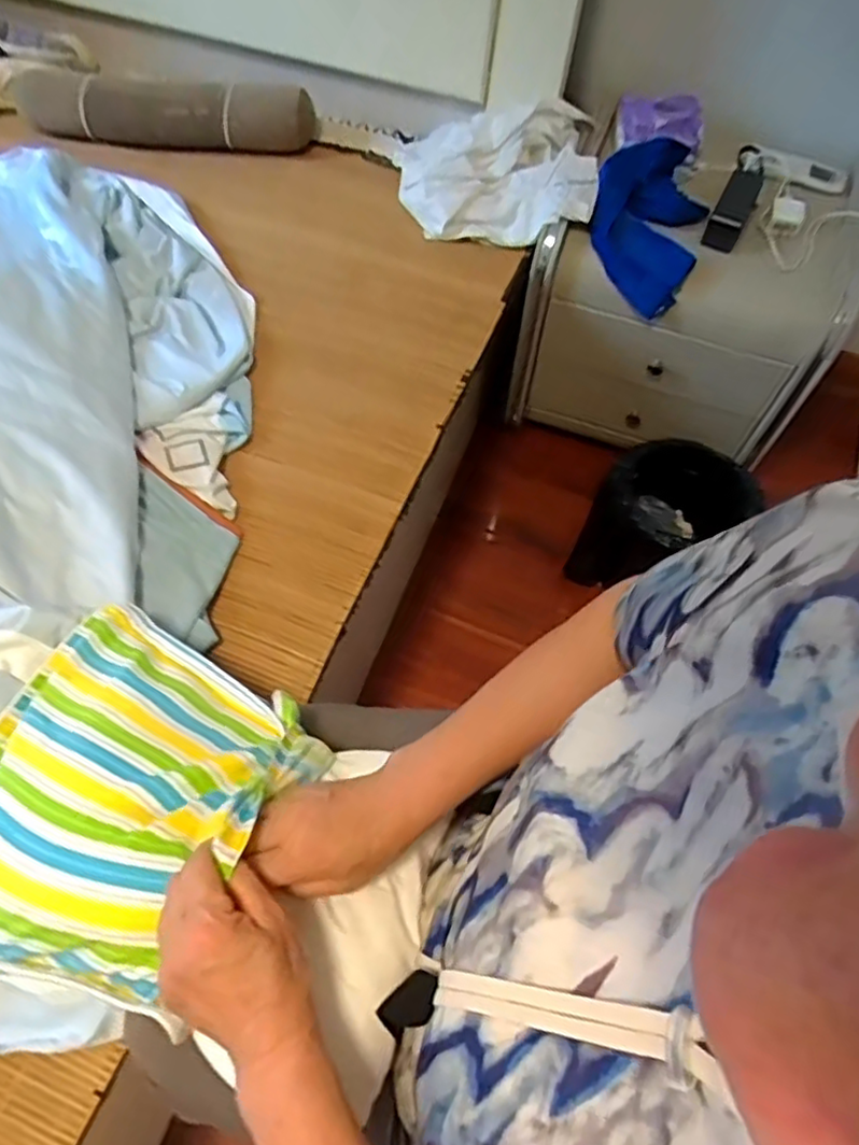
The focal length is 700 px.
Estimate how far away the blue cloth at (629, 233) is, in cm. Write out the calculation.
Opposite edges: (671, 139), (639, 316)
Real span ≈ 30.5 cm
Span in pixels = √((671 - 639)² + (316 - 139)²) = 180 px
Depth = focal length · real span / span in pixels = 700 · 30.5 / 180 = 118.6 cm
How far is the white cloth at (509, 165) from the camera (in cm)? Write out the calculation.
Opposite edges: (400, 174), (598, 174)
Real span ≈ 34.0 cm
Span in pixels = 598 - 400 = 198 px
Depth = focal length · real span / span in pixels = 700 · 34.0 / 198 = 120.2 cm
